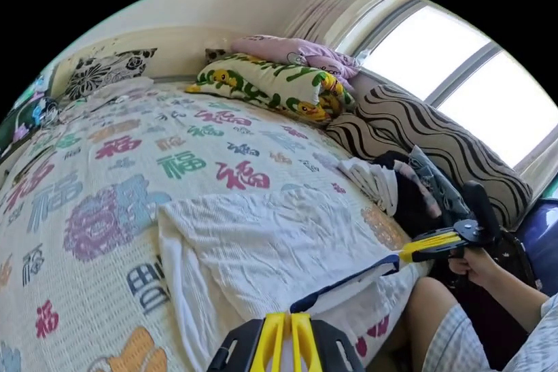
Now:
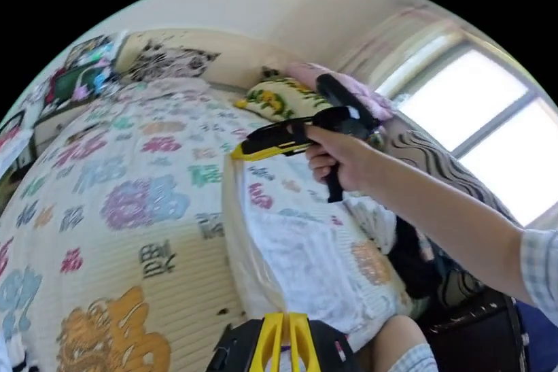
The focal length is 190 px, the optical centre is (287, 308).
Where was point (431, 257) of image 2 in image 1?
[438, 212]
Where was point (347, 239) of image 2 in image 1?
[356, 206]
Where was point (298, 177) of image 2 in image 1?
[284, 148]
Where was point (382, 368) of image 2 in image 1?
[425, 338]
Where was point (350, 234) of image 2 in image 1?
[356, 200]
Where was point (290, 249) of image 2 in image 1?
[308, 226]
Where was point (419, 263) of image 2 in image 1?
[427, 221]
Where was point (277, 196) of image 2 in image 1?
[270, 172]
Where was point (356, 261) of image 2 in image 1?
[371, 229]
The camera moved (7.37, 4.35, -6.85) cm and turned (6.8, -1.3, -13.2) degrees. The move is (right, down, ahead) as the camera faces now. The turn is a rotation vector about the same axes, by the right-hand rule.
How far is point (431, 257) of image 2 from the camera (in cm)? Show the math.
Same point in image 1: (438, 212)
Lens distortion: too large to triangulate
Depth by eye ≈ 61.4 cm
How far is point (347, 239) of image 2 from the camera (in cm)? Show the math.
Same point in image 1: (356, 206)
Lens distortion: too large to triangulate
Depth by eye ≈ 61.1 cm
